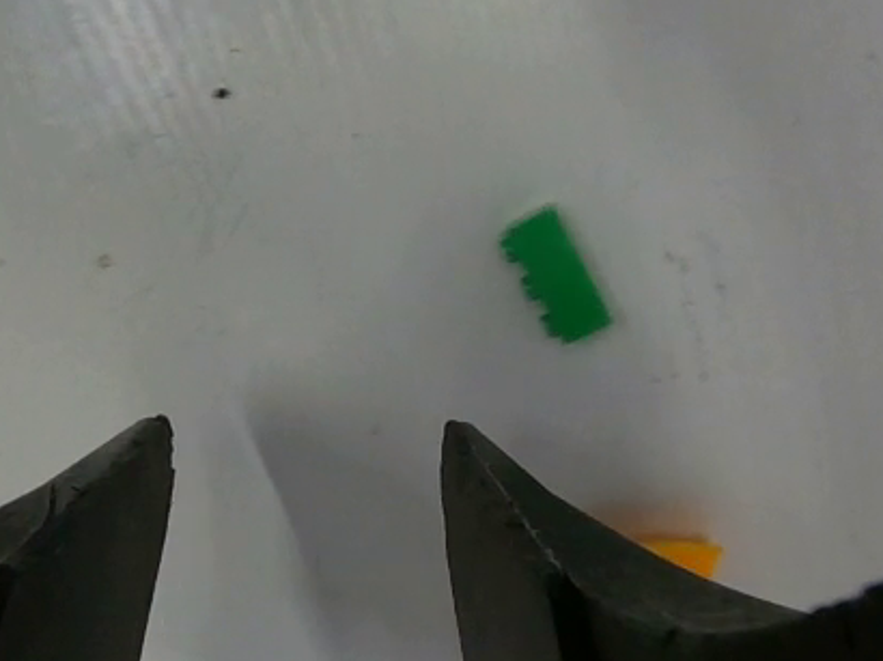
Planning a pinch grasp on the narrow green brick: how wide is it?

1.2cm

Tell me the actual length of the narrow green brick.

2.6cm

